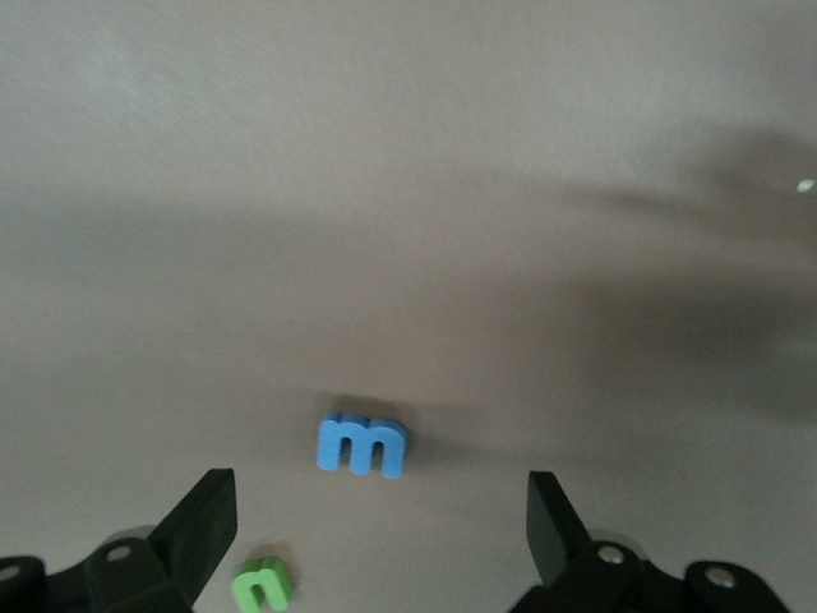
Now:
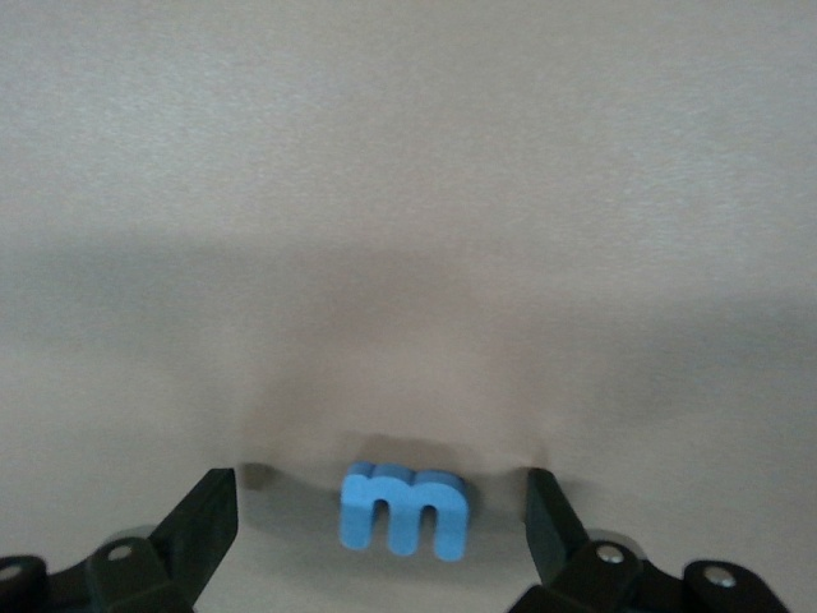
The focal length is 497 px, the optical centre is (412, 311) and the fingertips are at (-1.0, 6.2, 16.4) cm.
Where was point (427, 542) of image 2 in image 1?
[376, 466]
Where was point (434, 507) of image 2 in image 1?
[382, 443]
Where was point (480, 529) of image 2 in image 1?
[413, 457]
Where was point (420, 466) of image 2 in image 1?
[374, 416]
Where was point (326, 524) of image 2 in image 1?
[307, 453]
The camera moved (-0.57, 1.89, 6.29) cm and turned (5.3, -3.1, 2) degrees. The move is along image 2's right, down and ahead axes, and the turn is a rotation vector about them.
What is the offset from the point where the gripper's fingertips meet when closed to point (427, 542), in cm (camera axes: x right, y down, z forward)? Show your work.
In image 1: (376, 466)
Lens distortion: small
Without the rotation = (376, 466) rotated by (-5.3, 3.1, -2) degrees = (409, 518)
Parallax in y = 518 − 542 = -24 px
Pixels from centre = 518 − 311 = 207 px
Depth = (focal length × move down − pixels from centre × move ahead) / parallax = (497 × 1.89 − 207 × 6.29) / (-24) = (939.33 − 1302.03) / (-24) = -362.7 / (-24) = 15.1 cm
Right of the camera = (x − centre x) × depth / focal length = (427 − 412) × 15.1 / 497 = 0.5 cm
Down from the camera = (y − centre y) × depth / focal length = (542 − 311) × 15.1 / 497 = 7.0 cm
Offset = (right, down, depth) − fingertips = (0.5, 7.0, 15.1) − (-1.0, 6.2, 16.4) = (1.5, 0.8, -1.3) cm
Between the fingers? yes
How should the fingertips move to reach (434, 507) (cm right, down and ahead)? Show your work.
In image 1: (382, 443)
Lens distortion: small
Without the rotation = (382, 443) rotated by (-5.3, 3.1, -2) degrees = (414, 494)
Parallax in x = 414 − 434 = -20 px
Pixels from centre = 414 − 412 = 2 px
Depth = (focal length × move right − pixels from centre × move ahead) / parallax = (497 × (-0.57) − 2 × 6.29) / (-20) = (-283.29 − 12.58) / (-20) = -295.87 / (-20) = 14.8 cm
Right of the camera = (x − centre x) × depth / focal length = (434 − 412) × 14.8 / 497 = 0.7 cm
Down from the camera = (y − centre y) × depth / focal length = (507 − 311) × 14.8 / 497 = 5.8 cm
Offset = (right, down, depth) − fingertips = (0.7, 5.8, 14.8) − (-1.0, 6.2, 16.4) = (1.7, -0.4, -1.6) cm
Between the fingers? yes
